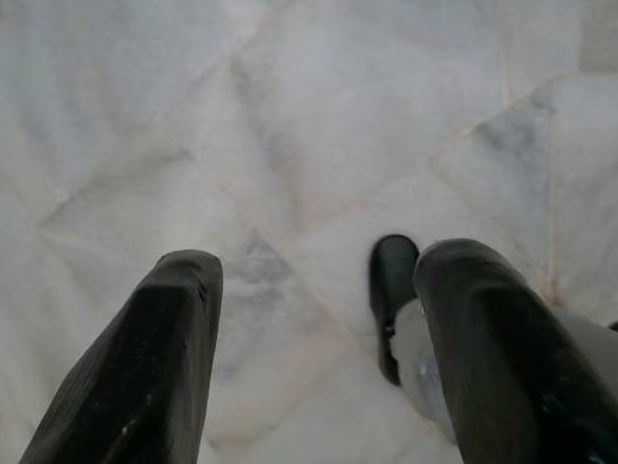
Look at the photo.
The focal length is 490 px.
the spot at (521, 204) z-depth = 603 millimeters
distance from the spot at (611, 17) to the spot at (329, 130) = 359 millimeters
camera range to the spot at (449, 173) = 608 millimeters
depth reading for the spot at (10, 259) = 661 millimeters
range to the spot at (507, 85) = 602 millimeters
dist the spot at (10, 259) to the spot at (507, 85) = 700 millimeters
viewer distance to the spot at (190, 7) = 632 millimeters
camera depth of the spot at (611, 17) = 596 millimeters
